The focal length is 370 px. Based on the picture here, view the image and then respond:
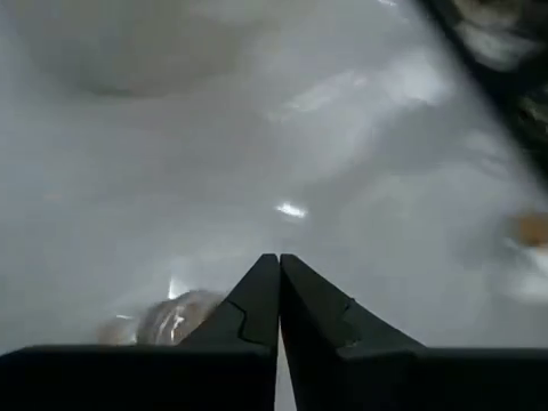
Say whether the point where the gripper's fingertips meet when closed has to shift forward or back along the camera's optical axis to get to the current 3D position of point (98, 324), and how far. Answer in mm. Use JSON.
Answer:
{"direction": "forward", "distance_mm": 18}

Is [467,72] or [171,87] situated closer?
[171,87]

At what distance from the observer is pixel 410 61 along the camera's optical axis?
34.6 cm

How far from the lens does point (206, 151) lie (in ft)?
0.599

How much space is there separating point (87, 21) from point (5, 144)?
0.076m

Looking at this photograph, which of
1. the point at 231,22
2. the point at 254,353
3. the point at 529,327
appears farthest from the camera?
the point at 529,327

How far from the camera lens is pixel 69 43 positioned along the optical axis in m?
0.160

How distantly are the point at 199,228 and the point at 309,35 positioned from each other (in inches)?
7.10

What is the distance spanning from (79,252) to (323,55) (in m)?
0.217

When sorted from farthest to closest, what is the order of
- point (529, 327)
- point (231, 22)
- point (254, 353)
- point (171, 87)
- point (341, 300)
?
point (529, 327), point (231, 22), point (171, 87), point (341, 300), point (254, 353)

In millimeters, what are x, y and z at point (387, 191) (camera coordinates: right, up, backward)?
(75, 10, -254)

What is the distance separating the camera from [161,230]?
0.506ft

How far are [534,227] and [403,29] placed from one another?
0.216 m

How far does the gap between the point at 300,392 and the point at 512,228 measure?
32.4 centimetres

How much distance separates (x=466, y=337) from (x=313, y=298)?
0.702ft

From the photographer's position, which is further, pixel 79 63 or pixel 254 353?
pixel 79 63

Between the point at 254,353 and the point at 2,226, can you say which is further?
the point at 2,226

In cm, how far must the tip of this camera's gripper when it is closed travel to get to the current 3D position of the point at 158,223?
7.0

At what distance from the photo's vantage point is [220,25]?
0.714 feet

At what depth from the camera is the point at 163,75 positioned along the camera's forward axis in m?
0.184

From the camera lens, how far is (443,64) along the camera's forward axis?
38.5 centimetres

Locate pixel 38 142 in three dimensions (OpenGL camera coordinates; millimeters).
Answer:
(-93, 25, -139)

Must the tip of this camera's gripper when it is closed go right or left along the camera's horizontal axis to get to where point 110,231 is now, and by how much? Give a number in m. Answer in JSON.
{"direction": "left", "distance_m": 0.067}

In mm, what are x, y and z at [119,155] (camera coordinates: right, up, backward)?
(-67, 22, -156)

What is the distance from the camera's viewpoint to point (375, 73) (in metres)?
0.303

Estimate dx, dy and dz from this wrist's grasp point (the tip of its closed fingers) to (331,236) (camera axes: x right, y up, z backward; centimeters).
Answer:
(3.0, 0.2, -9.9)

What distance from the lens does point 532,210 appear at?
1.217 ft
